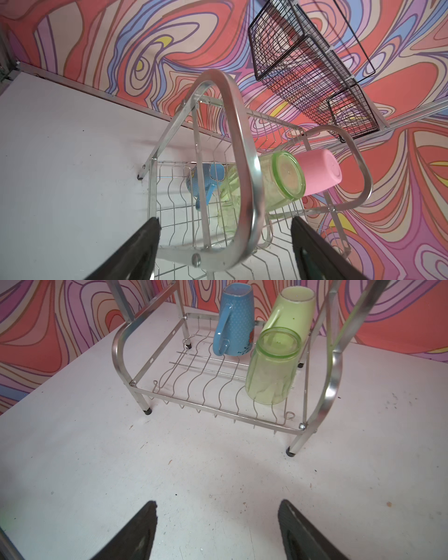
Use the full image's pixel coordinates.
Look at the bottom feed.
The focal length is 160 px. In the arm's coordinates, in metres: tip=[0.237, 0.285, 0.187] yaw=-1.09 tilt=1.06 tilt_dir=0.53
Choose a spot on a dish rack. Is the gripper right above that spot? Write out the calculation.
Dish rack: at (120, 352)
Where the gripper would land: (223, 522)
Error right in the image ~ -0.151 m
Error up in the image ~ 0.216 m
Image right, in the arm's axes = (cos(yaw), sin(yaw)) = (cos(-1.09), sin(-1.09)) = (0.462, -0.887)
Image up, in the arm's axes = (-sin(yaw), cos(yaw)) = (0.887, 0.462)
Move = error right * image right + error up * image up = -0.151 * (0.462, -0.887) + 0.216 * (0.887, 0.462) = (0.122, 0.234) m
New position = tip + move = (0.237, 0.285) + (0.122, 0.234) = (0.359, 0.519) m
Distance to move = sqrt(0.122**2 + 0.234**2) = 0.264 m
Lined up (within 0.02 m)? 0.264 >= 0.02, so no
